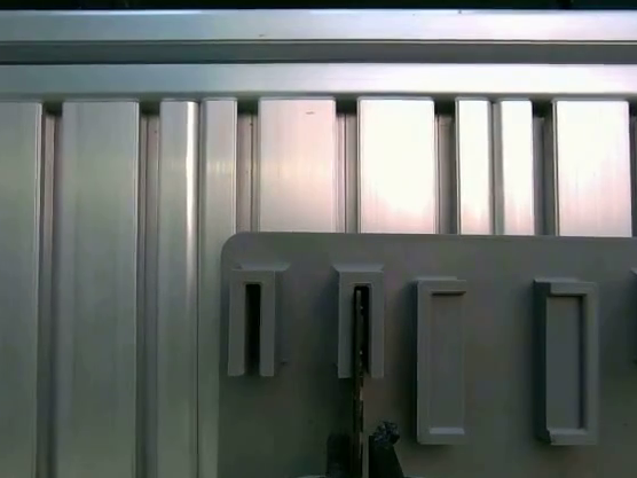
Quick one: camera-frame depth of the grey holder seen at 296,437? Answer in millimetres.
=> 168 mm
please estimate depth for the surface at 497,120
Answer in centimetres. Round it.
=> 18 cm
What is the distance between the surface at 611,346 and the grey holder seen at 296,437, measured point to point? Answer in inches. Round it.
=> 5 in
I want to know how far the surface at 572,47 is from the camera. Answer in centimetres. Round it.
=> 18 cm
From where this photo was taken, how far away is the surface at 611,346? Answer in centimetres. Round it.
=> 17 cm
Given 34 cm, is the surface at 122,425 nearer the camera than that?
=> yes
